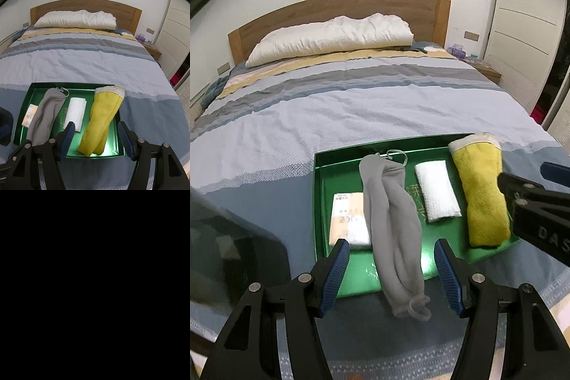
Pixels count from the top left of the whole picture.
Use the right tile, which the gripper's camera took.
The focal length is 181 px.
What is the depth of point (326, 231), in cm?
22.8
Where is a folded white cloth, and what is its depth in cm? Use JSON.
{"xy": [437, 190], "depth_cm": 24.5}
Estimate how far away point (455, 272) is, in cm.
8.1
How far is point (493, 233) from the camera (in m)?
0.197
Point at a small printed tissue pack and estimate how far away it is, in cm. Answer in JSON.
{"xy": [347, 219], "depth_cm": 21.3}
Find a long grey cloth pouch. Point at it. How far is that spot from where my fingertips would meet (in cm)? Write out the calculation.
Where the fingertips would meet: at (389, 244), depth ≈ 13.1 cm
Long grey cloth pouch: at (391, 222), depth ≈ 20.0 cm
Forward = object depth − fingertip depth = 20.0 − 13.1 = 6.9 cm
Right of the fingertips ≈ 0.2 cm
Down from the fingertips ≈ -0.7 cm
Straight-line distance = √(forward² + right² + down²) = √(6.9² + 0.2² + (-0.7)²) = 6.9 cm
